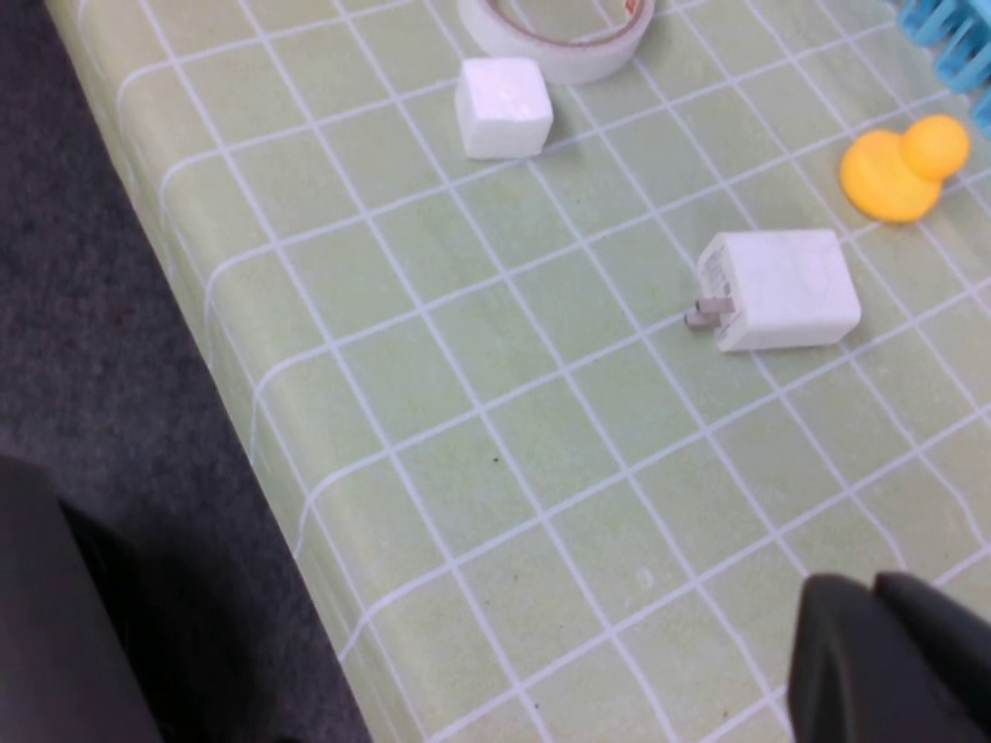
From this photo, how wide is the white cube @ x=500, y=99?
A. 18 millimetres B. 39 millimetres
B
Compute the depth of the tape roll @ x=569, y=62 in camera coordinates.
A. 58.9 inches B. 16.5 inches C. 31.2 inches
B
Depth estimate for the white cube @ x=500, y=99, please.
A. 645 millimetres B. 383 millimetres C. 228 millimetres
B
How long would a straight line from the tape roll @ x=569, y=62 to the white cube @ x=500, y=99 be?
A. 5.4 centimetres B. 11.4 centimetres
A
